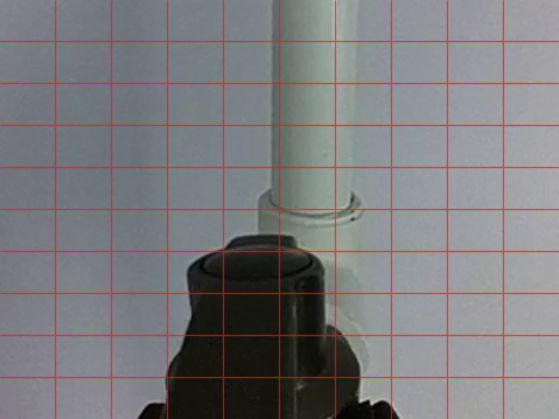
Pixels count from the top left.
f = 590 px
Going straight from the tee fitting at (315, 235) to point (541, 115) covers 44.9 cm.
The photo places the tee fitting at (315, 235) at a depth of 17.1 cm.
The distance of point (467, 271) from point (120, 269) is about 33.6 cm.
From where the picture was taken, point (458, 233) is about 54.9 cm away.
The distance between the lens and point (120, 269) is 55.5 cm.
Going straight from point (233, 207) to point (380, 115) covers 16.0 cm.
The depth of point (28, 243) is 55.2 cm.
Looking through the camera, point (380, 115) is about 53.2 cm away.
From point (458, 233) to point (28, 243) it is 42.2 cm.
